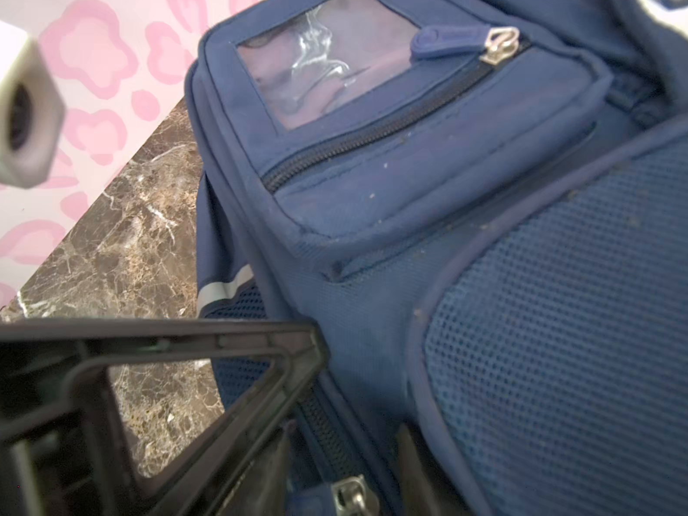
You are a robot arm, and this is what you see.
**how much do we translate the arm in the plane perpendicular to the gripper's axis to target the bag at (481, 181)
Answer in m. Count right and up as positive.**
0.042, 0.067

